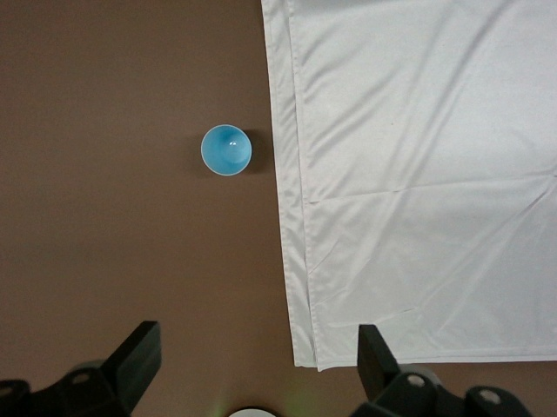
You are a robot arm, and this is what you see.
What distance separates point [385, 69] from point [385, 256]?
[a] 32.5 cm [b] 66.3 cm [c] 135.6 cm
a
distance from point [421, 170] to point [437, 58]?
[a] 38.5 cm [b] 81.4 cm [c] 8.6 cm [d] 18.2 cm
d
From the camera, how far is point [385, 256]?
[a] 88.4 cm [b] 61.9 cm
b
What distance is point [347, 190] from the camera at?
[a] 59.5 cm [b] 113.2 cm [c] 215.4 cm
a
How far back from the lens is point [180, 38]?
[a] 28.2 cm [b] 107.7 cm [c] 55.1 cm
c
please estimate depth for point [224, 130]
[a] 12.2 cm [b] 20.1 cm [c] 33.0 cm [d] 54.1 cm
d
